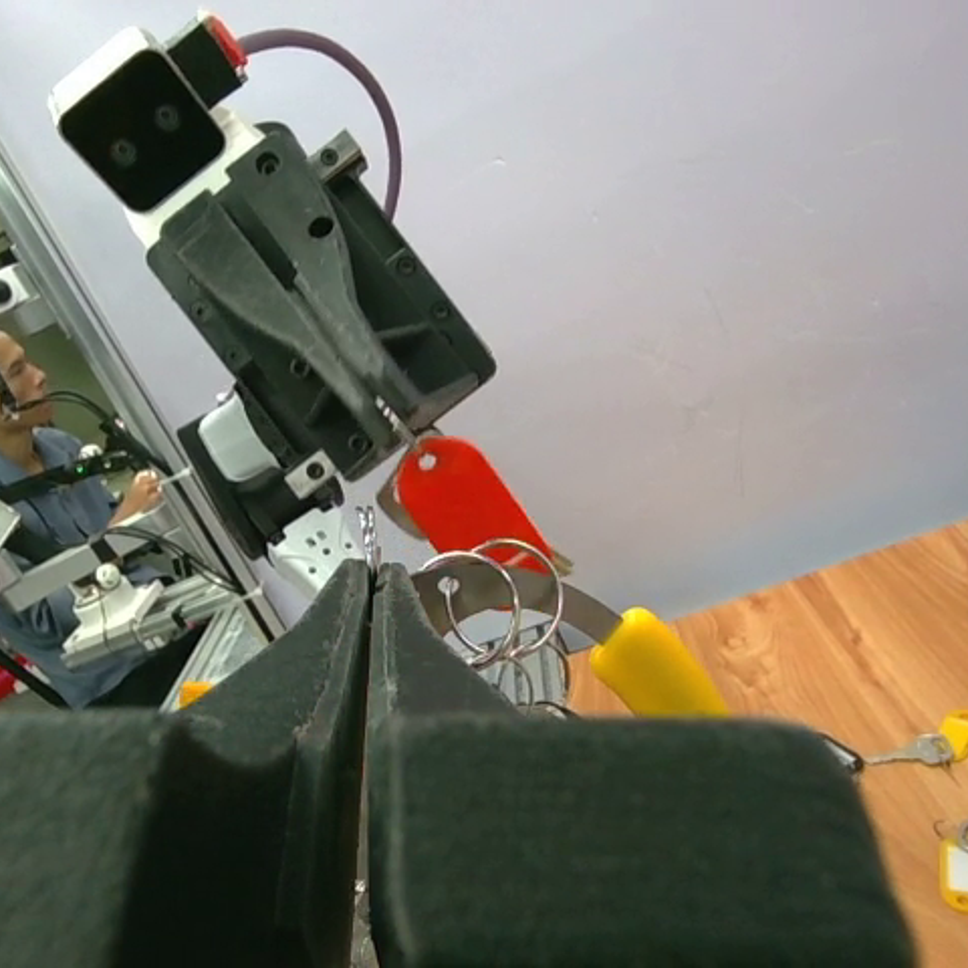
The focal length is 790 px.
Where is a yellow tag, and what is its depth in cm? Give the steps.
Location: (962, 872)
Edge pixels: (963, 850), (963, 912)
Apparent size = 912 − 850 = 62 px
Actual size ≈ 3.6 cm
Depth = focal length × actual size / apparent size = 790 × 3.6 / 62 = 45.9 cm
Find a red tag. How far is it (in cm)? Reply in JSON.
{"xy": [450, 493], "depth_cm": 17.6}
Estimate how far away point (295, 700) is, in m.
0.083
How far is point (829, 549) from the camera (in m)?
0.819
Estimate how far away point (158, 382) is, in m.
0.814
